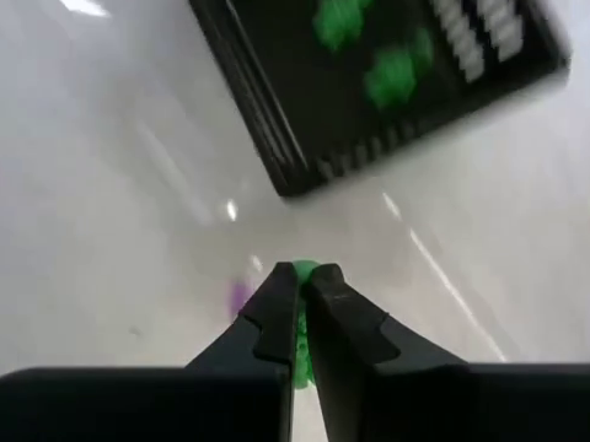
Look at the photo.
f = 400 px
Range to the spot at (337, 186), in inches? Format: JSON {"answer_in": 7.9}
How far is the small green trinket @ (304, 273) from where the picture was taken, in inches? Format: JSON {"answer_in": 3.9}
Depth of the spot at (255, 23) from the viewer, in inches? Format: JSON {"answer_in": 7.6}
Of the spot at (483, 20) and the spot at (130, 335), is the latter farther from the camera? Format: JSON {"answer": true}
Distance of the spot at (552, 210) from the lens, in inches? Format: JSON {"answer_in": 7.9}
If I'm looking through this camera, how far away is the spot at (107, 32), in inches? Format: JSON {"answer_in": 7.8}
